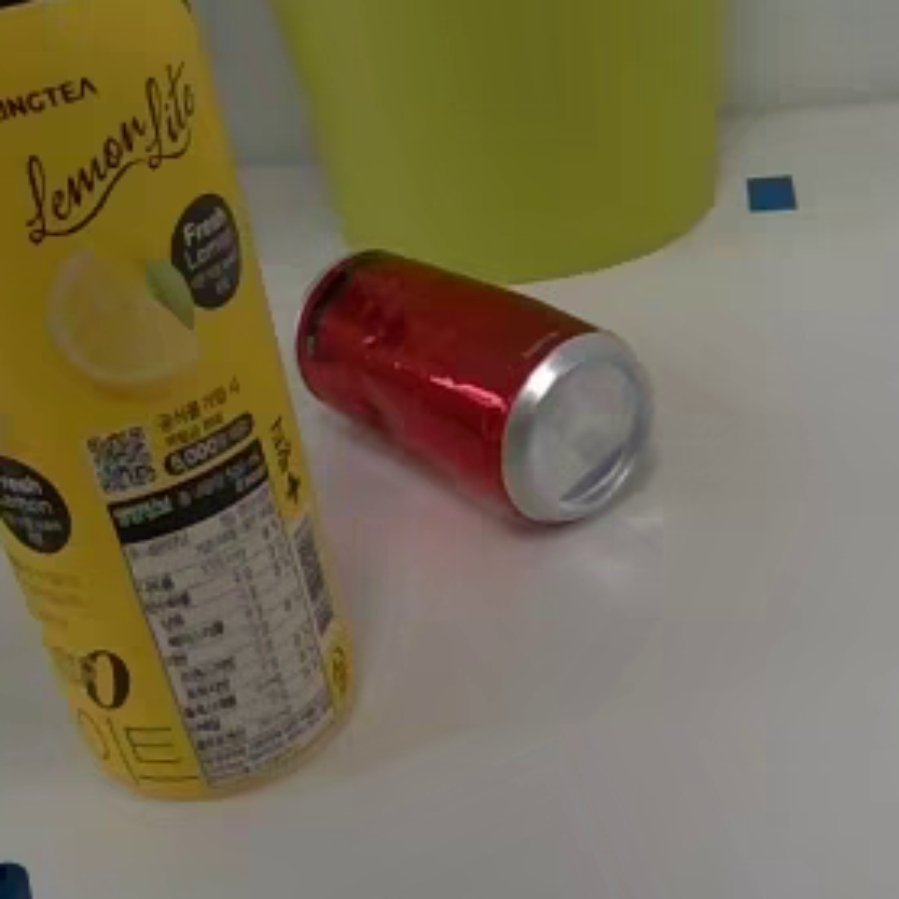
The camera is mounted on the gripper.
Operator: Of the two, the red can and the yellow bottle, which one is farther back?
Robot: the red can
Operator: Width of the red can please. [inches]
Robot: approx. 2.2 inches
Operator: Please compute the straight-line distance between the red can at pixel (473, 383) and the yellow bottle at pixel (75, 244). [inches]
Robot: approx. 5.5 inches
